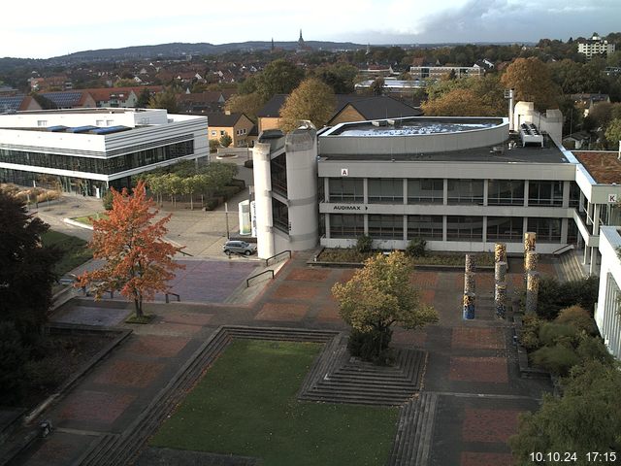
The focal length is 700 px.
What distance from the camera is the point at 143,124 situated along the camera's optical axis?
79.7 meters

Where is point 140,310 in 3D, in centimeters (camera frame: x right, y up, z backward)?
(-916, -415, -3788)

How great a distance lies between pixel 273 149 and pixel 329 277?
430 inches

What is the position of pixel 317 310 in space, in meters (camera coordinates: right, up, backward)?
(0.40, -4.19, -38.25)

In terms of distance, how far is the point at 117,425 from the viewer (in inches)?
1087

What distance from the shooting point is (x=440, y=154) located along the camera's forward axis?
51375 millimetres

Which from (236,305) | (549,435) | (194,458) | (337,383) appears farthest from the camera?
(236,305)

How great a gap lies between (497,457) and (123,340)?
19460 millimetres

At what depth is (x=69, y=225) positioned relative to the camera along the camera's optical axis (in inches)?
2478

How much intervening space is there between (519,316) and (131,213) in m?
20.7

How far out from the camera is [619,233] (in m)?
30.9

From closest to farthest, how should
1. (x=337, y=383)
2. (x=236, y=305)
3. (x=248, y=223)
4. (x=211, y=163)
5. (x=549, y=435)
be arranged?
1. (x=549, y=435)
2. (x=337, y=383)
3. (x=236, y=305)
4. (x=248, y=223)
5. (x=211, y=163)

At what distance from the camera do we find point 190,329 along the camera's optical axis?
119ft

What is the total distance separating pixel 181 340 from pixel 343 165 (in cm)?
1832

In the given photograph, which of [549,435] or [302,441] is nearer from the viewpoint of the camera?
[549,435]

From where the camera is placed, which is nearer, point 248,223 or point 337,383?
point 337,383

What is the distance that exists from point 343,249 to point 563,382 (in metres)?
24.7

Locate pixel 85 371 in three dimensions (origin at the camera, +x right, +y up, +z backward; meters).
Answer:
(-10.22, -6.29, -32.06)

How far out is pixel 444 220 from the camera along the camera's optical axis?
47.6 meters

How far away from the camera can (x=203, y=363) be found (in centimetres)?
3262

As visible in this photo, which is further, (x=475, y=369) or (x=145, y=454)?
(x=475, y=369)

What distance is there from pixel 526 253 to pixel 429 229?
11797 millimetres

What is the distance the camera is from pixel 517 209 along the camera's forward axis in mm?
46125
